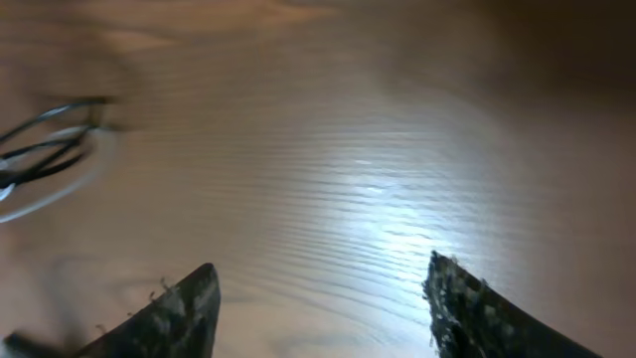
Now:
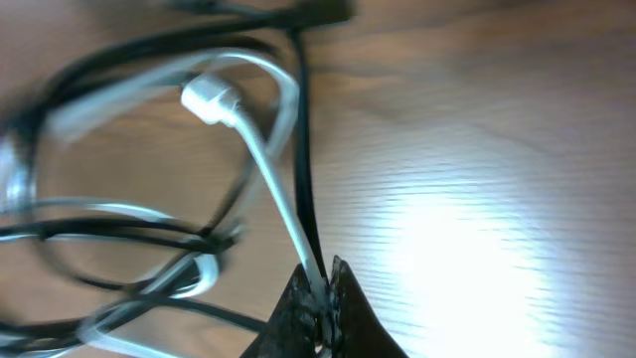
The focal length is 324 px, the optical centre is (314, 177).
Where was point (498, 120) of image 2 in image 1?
[438, 66]
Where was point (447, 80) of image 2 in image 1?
[389, 15]
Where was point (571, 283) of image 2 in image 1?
[493, 244]
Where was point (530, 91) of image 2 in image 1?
[473, 34]
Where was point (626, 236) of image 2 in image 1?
[547, 196]
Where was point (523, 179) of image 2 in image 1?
[457, 133]
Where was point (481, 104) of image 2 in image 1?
[422, 47]
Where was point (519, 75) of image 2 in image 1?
[463, 14]
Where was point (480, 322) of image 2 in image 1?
[404, 282]
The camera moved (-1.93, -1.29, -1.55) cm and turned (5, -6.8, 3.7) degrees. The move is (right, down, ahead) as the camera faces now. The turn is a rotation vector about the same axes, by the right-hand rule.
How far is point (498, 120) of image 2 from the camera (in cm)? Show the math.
Same point in image 1: (438, 66)
Lens distortion: small
Corrected for the turn = (438, 66) rotated by (-5, 6.8, -3.7) degrees = (473, 83)
Parallax in y = 83 − 120 = -37 px
Pixels from centre = 83 − 177 = -94 px
Depth = (focal length × move down − pixels from centre × move ahead) / parallax = (324 × (-1.29) − (-94) × (-1.55)) / (-37) = (-417.96 − 145.7) / (-37) = -563.66 / (-37) = 15.2 cm
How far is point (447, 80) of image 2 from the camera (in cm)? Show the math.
Same point in image 1: (389, 15)
Lens distortion: small
Corrected for the turn = (389, 15) rotated by (-5, 6.8, -3.7) degrees = (417, 39)
Parallax in y = 39 − 80 = -41 px
Pixels from centre = 39 − 177 = -138 px
Depth = (focal length × move down − pixels from centre × move ahead) / parallax = (324 × (-1.29) − (-138) × (-1.55)) / (-41) = (-417.96 − 213.9) / (-41) = -631.86 / (-41) = 15.4 cm
